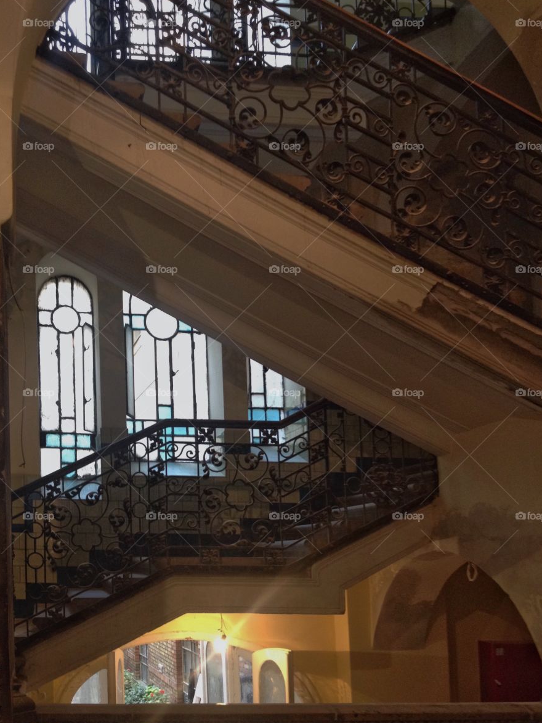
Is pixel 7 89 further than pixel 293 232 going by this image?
No

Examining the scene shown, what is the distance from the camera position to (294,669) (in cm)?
951

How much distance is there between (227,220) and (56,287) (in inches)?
244

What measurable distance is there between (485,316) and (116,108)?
229cm

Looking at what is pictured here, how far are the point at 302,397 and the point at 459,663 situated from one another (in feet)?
11.8

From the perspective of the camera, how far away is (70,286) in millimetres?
11172

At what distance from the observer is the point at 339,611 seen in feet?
25.1

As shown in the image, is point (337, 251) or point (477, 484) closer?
point (337, 251)

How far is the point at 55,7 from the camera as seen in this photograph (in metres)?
4.87

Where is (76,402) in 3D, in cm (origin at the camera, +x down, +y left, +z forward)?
(46, 217, 1096)

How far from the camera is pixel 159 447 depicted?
8.09 meters

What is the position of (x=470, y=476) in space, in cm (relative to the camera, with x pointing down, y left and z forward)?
(81, -142, 697)

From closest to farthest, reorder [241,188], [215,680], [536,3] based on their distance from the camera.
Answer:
[241,188]
[536,3]
[215,680]

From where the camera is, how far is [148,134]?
5.31m

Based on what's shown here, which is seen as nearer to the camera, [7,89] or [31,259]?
[7,89]

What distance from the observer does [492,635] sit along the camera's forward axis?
909cm

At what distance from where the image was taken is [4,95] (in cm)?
450

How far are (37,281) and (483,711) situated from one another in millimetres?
6931

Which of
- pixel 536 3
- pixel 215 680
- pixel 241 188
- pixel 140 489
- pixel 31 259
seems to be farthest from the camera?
pixel 215 680

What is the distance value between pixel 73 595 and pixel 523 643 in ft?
13.8

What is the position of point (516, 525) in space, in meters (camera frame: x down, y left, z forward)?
(1.08, -1.62, 6.48)

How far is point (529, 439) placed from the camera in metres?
6.32

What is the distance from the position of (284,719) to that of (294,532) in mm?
2245
